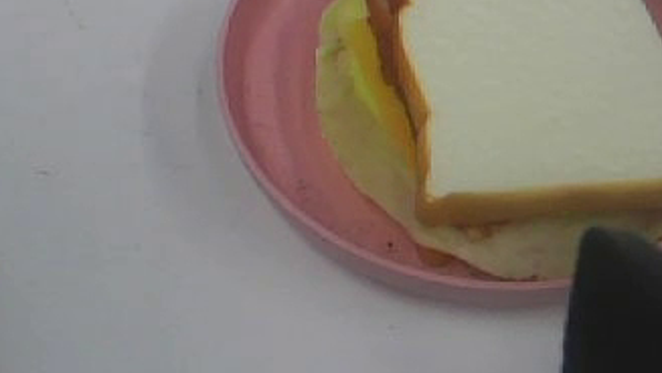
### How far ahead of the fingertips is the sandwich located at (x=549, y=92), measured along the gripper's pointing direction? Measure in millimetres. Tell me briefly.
About 242 millimeters.

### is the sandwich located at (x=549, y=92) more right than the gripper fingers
yes

